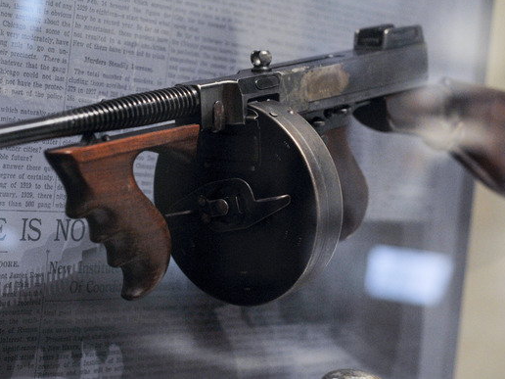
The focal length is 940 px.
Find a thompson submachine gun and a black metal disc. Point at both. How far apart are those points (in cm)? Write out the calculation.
Thompson submachine gun: pixel (252, 162), depth ≈ 82.0 cm
Black metal disc: pixel (268, 177), depth ≈ 81.2 cm
Gap in the image plane ≈ 1.9 cm
Depth gap = 82.0 - 81.2 = 0.8 cm
Distance = √(gap in the image plane² + depth gap²) = √(1.9² + 0.8²) = 2.1 cm
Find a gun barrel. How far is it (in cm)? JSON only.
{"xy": [22, 132], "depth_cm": 72.3}
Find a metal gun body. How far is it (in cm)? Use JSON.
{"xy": [188, 104], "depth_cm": 80.5}
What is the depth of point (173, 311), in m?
0.95
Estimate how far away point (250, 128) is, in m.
0.82
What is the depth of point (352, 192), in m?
0.95
